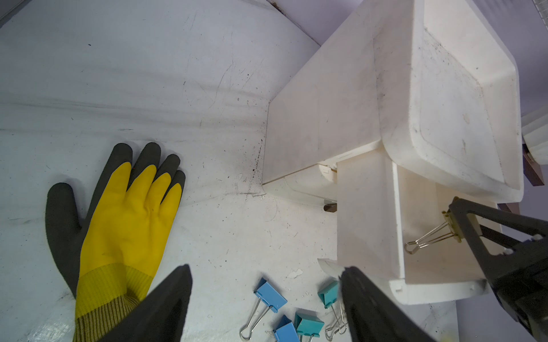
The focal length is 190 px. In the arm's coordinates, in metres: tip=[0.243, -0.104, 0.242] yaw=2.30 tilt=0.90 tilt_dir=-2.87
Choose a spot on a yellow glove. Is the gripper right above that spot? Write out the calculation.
Yellow glove: at (124, 219)
Spot straight below the gripper: (195, 248)
Error right in the image ≈ -0.090 m
Error up in the image ≈ 0.035 m
Image right, in the arm's axes = (cos(yaw), sin(yaw)) = (cos(2.30), sin(2.30)) = (-0.666, 0.746)
Image up, in the arm's axes = (-sin(yaw), cos(yaw)) = (-0.746, -0.666)
Move = error right * image right + error up * image up = -0.090 * (-0.666, 0.746) + 0.035 * (-0.746, -0.666) = (0.034, -0.090) m
Goal = tip + move = (0.243, -0.104) + (0.034, -0.090) = (0.277, -0.194) m
Distance to move = sqrt(0.034^2 + (-0.090)^2) = 0.096 m
Lined up (within 0.02 m)? 0.096 >= 0.02, so no
